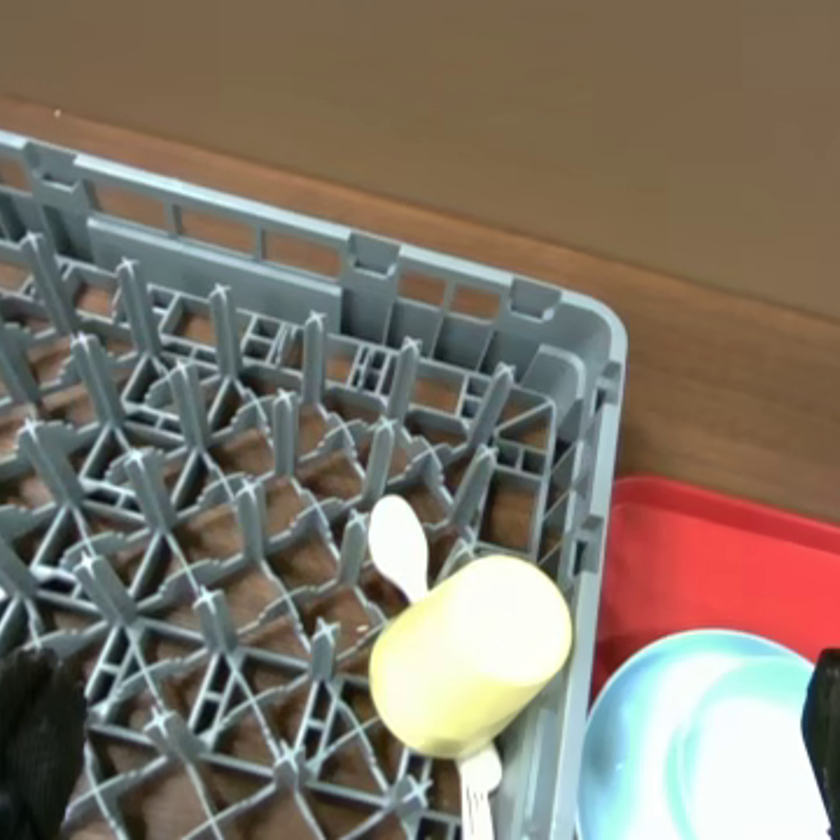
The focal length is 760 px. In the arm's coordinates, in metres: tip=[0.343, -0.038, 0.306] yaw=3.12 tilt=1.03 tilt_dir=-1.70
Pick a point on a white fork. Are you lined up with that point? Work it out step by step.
White fork: at (479, 789)
Going straight down, the gripper lands: below the image
Error right in the image ≈ 0.068 m
Error up in the image ≈ 0.021 m
Image right, in the arm's axes = (cos(yaw), sin(yaw)) = (cos(3.12), sin(3.12)) = (-1.000, 0.022)
Image up, in the arm's axes = (-sin(yaw), cos(yaw)) = (-0.022, -1.000)
Move = error right × image right + error up × image up = 0.068 × (-1.000, 0.022) + 0.021 × (-0.022, -1.000) = (-0.068, -0.020) m
New position = tip + move = (0.343, -0.038) + (-0.068, -0.020) = (0.275, -0.058) m
Length of the move = √((-0.068)² + (-0.020)²) = 0.071 m
Lined up (within 0.02 m)? 0.071 ≥ 0.02, so no
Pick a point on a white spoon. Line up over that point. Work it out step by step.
White spoon: at (393, 542)
Going straight down, the gripper lands: below the image
Error right in the image ≈ 0.021 m
Error up in the image ≈ 0.140 m
Image right, in the arm's axes = (cos(yaw), sin(yaw)) = (cos(3.12), sin(3.12)) = (-1.000, 0.022)
Image up, in the arm's axes = (-sin(yaw), cos(yaw)) = (-0.022, -1.000)
Move = error right × image right + error up × image up = 0.021 × (-1.000, 0.022) + 0.140 × (-0.022, -1.000) = (-0.024, -0.140) m
New position = tip + move = (0.343, -0.038) + (-0.024, -0.140) = (0.319, -0.178) m
Length of the move = √((-0.024)² + (-0.140)²) = 0.142 m
Lined up already (within 0.02 m)? 0.142 ≥ 0.02, so no
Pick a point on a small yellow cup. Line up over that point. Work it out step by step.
Small yellow cup: at (472, 654)
Going straight down, the gripper lands: below the image
Error right in the image ≈ 0.047 m
Error up in the image ≈ 0.062 m
Image right, in the arm's axes = (cos(yaw), sin(yaw)) = (cos(3.12), sin(3.12)) = (-1.000, 0.022)
Image up, in the arm's axes = (-sin(yaw), cos(yaw)) = (-0.022, -1.000)
Move = error right × image right + error up × image up = 0.047 × (-1.000, 0.022) + 0.062 × (-0.022, -1.000) = (-0.048, -0.061) m
New position = tip + move = (0.343, -0.038) + (-0.048, -0.061) = (0.295, -0.099) m
Length of the move = √((-0.048)² + (-0.061)²) = 0.078 m
Lined up already (within 0.02 m)? 0.078 ≥ 0.02, so no
